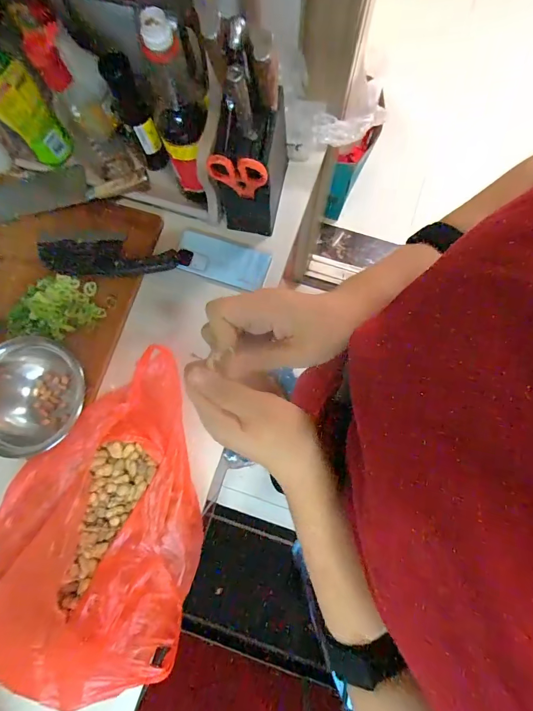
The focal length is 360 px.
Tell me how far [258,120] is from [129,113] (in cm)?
24.8

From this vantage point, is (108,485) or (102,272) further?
(102,272)

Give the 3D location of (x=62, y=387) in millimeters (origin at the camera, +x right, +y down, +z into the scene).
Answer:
(-333, 52, 593)

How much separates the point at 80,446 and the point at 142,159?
0.50 metres

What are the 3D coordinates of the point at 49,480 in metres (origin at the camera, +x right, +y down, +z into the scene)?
(-0.295, 0.171, 0.493)

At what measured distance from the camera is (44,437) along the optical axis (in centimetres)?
55.8

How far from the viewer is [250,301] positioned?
0.26 meters

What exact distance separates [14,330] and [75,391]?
0.14 m

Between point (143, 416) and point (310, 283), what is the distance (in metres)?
1.02

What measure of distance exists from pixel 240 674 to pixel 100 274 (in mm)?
962

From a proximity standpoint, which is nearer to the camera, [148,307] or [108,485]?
[108,485]

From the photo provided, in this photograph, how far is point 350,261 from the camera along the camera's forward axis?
1479 mm

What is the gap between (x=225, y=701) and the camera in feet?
2.67

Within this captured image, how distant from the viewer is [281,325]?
265 mm

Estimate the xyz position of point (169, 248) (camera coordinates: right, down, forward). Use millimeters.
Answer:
(-169, -186, 632)

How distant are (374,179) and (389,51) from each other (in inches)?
31.96

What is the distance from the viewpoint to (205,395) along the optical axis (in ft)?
0.85

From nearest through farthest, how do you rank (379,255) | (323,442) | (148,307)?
1. (323,442)
2. (148,307)
3. (379,255)

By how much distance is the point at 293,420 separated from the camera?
0.865ft

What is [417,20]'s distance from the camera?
3.441 ft

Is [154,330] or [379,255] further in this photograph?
[379,255]

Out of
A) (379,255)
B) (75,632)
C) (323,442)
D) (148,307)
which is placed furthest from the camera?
(379,255)

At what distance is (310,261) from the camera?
56.92 inches
